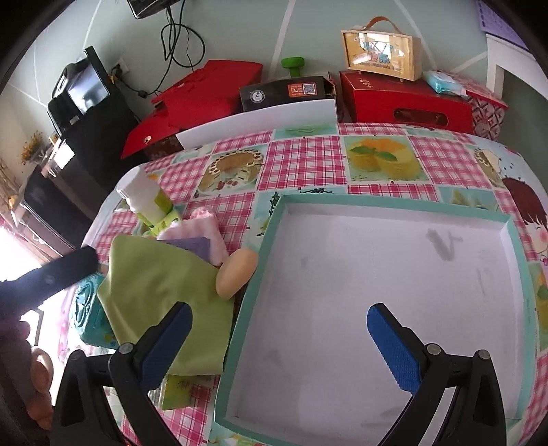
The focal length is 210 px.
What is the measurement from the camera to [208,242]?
0.21 meters

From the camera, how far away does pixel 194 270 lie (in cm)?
18.1

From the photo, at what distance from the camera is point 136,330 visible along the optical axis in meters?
0.14

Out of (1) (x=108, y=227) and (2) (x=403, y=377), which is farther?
(1) (x=108, y=227)

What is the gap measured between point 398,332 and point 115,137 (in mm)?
906

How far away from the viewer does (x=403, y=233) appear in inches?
7.53

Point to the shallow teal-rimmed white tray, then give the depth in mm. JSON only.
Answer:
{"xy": [393, 207], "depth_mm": 193}

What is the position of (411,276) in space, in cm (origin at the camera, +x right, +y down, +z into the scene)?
(12.5, 3.2, 16.6)

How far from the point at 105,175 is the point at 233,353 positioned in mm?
780

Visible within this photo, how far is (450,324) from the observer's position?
130mm

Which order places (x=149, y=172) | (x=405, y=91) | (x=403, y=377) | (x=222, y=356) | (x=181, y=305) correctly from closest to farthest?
(x=403, y=377)
(x=181, y=305)
(x=222, y=356)
(x=405, y=91)
(x=149, y=172)

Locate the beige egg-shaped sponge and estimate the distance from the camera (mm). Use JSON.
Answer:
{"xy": [236, 272], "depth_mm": 170}

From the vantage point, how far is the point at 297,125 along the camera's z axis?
0.39 m

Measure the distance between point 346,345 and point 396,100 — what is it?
0.48m

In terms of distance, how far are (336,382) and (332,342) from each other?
0.04m

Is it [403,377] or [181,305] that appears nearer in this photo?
[403,377]

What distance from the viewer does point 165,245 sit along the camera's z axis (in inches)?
6.98

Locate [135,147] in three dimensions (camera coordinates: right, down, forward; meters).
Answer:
(-0.472, -0.312, 0.529)

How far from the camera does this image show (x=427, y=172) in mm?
227
